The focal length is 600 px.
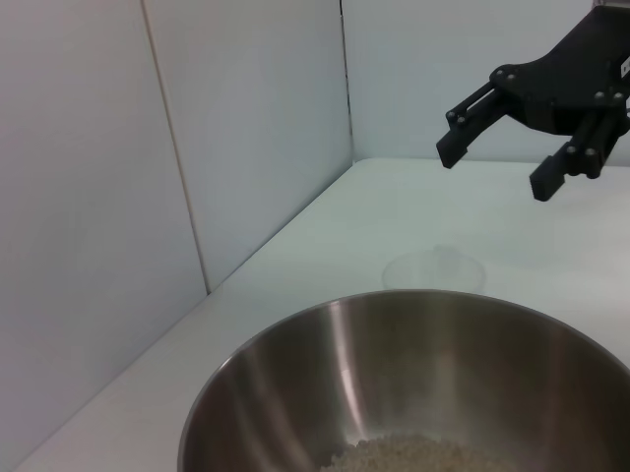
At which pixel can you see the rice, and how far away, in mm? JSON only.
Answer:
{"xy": [413, 454], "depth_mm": 371}

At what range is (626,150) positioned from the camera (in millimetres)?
738

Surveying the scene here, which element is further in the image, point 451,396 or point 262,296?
point 262,296

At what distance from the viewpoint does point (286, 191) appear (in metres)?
0.706

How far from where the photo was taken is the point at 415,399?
39.0 centimetres

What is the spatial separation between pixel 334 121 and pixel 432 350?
0.479 meters

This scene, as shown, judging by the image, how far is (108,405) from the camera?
45.5cm

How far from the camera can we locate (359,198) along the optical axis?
2.470ft

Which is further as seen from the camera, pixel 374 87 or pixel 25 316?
pixel 374 87

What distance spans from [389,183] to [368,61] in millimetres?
170

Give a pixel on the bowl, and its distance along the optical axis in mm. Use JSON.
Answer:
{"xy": [295, 383], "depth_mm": 374}

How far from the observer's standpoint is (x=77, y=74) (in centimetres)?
41.3

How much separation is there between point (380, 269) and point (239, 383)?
0.270 meters

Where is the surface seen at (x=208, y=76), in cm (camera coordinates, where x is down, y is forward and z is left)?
(-14.7, 54.4, 9.0)

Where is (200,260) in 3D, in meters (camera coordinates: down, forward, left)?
(0.020, 0.565, 0.102)

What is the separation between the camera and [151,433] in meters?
0.423

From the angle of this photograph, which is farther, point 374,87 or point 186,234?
point 374,87

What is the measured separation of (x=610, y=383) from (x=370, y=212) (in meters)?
0.421

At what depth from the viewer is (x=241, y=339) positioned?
1.677ft
